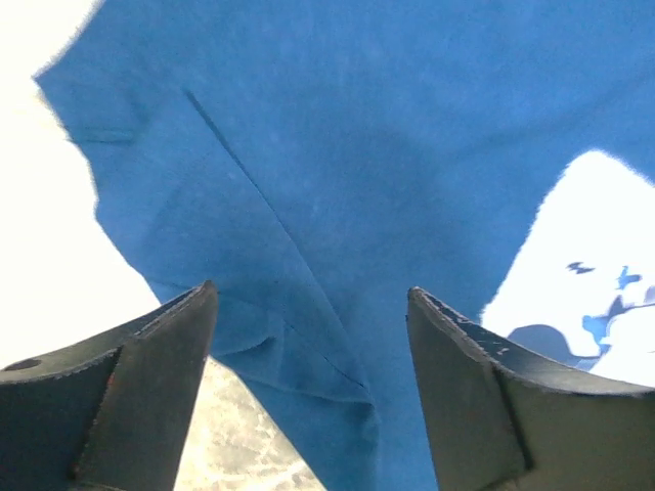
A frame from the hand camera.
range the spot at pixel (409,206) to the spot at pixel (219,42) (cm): 13.3
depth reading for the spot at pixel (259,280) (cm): 21.2
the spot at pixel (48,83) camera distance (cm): 18.3
